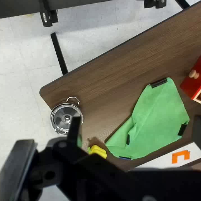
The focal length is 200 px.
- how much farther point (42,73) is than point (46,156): 51.3 inches.
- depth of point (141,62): 24.3 inches.
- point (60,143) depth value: 4.5 inches.
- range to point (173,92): 26.8 inches.
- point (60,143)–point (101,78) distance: 20.7 inches.
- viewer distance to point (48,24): 20.7 inches.
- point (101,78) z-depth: 24.9 inches.
